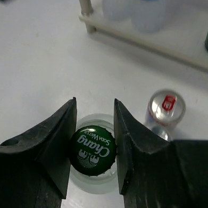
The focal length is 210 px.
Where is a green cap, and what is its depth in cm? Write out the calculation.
Position in the image: (93, 151)
Opposite edges: (92, 125), (92, 175)
Size in pixels = 175 - 125 = 50 px
True size ≈ 2.6 cm
Depth = focal length × true size / size in pixels = 210 × 2.6 / 50 = 10.9 cm
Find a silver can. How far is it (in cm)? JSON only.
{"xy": [166, 107], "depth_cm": 29.6}
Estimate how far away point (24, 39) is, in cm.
55.1
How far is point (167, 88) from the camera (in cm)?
44.7
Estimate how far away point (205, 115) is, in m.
0.413
